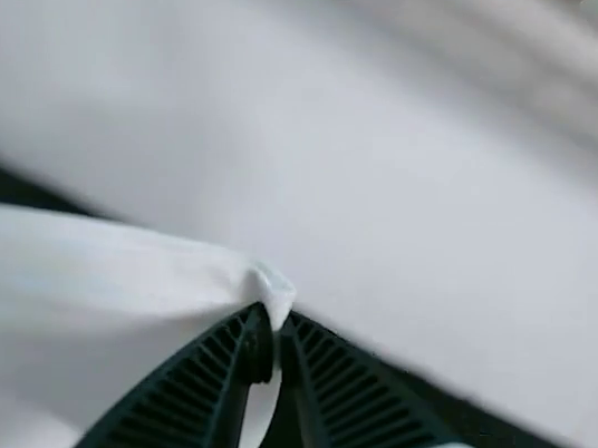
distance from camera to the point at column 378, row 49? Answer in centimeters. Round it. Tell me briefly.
Estimated at 38 centimetres.
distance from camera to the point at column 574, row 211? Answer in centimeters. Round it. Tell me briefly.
Estimated at 41 centimetres.
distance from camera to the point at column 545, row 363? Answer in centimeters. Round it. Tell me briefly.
Estimated at 42 centimetres.
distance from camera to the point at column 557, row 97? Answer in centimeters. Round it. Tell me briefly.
Estimated at 41 centimetres.
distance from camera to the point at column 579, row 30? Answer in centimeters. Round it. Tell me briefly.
Estimated at 40 centimetres.
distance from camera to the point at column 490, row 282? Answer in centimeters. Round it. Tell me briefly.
Estimated at 41 centimetres.
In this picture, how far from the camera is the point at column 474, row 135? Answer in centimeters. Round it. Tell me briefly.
Maybe 40 centimetres.
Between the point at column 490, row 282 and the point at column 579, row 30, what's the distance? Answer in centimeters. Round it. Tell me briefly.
Just about 21 centimetres.
